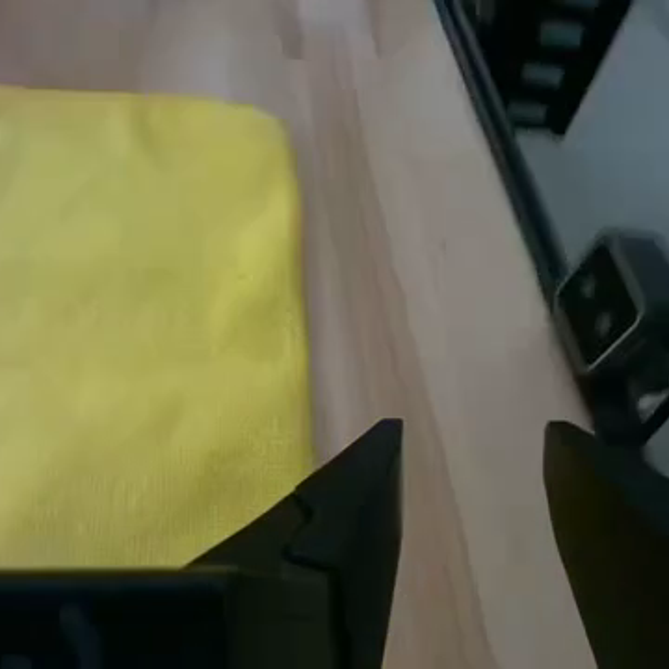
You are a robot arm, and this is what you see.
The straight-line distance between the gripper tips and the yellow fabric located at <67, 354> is 165 millimetres.
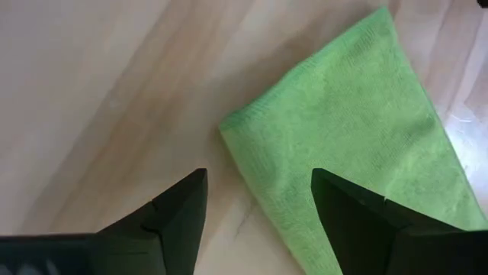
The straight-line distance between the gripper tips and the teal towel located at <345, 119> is 75 millimetres.
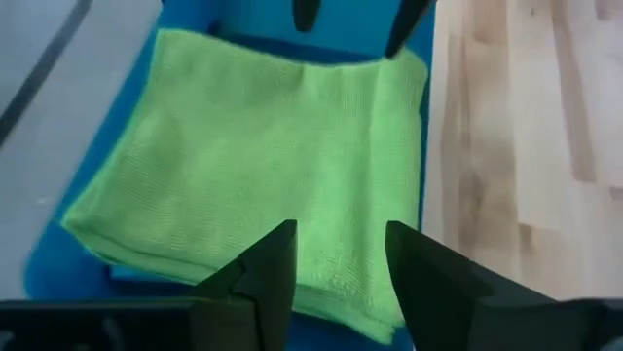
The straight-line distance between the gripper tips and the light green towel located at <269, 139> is 105 millimetres.
